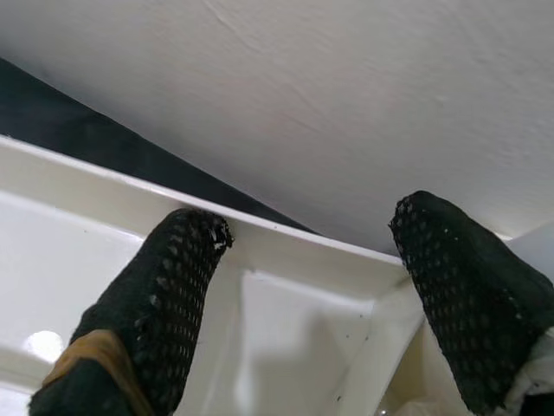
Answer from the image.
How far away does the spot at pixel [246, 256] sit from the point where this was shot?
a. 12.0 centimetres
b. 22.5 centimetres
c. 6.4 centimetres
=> a.
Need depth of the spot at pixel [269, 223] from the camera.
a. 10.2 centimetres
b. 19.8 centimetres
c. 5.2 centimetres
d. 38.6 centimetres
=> a.
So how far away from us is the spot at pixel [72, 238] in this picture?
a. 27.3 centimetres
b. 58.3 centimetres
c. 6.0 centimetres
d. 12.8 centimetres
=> d.
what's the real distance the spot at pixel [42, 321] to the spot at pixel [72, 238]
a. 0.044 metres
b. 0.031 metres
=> b.
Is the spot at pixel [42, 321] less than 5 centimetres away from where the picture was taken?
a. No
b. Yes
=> a.
